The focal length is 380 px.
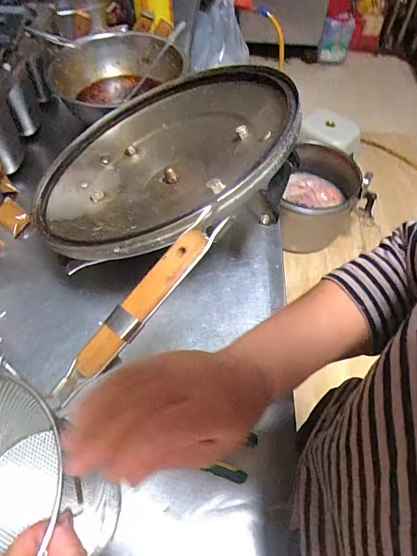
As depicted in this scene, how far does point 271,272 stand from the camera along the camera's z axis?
1.927 ft

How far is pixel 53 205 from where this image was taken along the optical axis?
0.55m

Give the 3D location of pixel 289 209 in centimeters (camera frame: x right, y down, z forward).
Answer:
(29.1, -24.6, 136.3)

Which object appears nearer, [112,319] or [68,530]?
[68,530]

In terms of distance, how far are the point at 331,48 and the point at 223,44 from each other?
0.94 metres

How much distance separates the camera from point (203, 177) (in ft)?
1.73

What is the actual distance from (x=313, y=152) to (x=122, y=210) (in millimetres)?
1211

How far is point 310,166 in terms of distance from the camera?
1567mm

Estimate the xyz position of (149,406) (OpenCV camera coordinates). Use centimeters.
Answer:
(-3.3, 7.3, 21.5)

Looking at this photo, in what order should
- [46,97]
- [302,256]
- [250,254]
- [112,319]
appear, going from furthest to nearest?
[302,256], [46,97], [250,254], [112,319]

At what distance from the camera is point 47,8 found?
2.362 feet

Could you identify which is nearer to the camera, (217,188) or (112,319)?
(112,319)

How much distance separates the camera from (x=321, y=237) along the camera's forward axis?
1.62 m

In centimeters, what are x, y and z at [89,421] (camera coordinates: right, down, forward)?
(-6.7, 8.0, 21.3)

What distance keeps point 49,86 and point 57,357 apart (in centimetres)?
53.6

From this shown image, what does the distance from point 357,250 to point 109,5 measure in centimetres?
121.4

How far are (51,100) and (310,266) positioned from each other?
106.2 cm

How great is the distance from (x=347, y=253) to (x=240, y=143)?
115.5 cm

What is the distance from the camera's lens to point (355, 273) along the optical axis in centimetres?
33.9

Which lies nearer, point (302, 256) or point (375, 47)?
point (302, 256)

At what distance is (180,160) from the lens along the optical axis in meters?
0.58

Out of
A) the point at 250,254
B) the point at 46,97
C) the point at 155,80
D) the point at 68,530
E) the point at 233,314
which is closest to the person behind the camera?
the point at 68,530

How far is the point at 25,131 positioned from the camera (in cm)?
72.8
